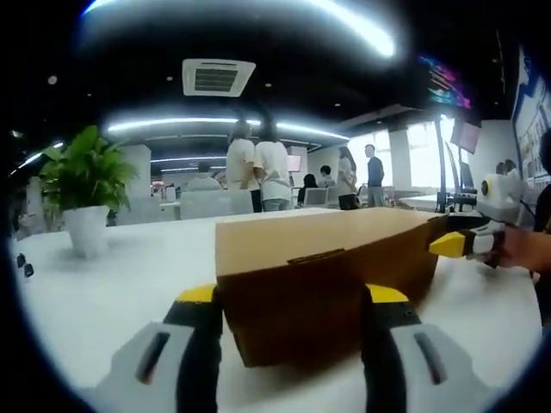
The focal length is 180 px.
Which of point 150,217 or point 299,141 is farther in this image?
point 299,141

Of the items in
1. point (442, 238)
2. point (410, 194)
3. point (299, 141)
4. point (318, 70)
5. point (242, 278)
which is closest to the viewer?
point (242, 278)

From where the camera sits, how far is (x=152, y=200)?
105.3 cm

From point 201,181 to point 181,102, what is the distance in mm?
1641

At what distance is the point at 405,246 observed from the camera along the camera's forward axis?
14.0 centimetres

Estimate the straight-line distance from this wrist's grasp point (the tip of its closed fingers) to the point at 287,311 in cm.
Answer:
3.0

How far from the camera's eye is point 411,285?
0.535ft

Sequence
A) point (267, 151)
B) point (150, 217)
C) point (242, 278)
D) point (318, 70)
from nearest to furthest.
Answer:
1. point (242, 278)
2. point (150, 217)
3. point (267, 151)
4. point (318, 70)

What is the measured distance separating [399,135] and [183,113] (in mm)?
5185

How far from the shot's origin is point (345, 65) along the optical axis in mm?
1998

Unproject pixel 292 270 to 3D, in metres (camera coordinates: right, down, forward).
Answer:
(0.002, 0.033, 0.095)

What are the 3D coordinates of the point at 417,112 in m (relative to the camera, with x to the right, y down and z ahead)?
(3.261, -2.435, 3.215)

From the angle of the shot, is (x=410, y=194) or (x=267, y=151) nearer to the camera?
(x=267, y=151)

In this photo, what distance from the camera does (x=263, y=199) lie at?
173.3cm

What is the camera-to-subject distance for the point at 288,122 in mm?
4155

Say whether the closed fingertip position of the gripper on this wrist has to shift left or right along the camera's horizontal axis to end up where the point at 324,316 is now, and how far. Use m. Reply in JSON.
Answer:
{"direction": "right", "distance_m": 0.028}

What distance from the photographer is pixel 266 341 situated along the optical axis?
0.097 metres

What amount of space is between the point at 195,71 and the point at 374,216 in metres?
2.482

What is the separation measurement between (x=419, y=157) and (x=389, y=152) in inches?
36.46

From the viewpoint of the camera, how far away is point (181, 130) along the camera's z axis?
136.46 inches

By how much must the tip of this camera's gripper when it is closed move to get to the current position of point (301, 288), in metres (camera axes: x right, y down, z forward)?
(0.010, -0.004, -0.026)

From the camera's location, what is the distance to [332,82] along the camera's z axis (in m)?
2.481

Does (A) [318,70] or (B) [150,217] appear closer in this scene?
(B) [150,217]

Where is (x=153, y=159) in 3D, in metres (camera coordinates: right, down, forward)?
(-3.597, -1.320, 3.740)

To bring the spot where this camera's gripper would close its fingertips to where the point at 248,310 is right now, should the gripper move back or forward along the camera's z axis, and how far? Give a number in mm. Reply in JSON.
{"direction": "back", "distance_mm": 36}

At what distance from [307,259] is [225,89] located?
288.1 centimetres

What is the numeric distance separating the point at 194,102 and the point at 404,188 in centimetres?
512.4
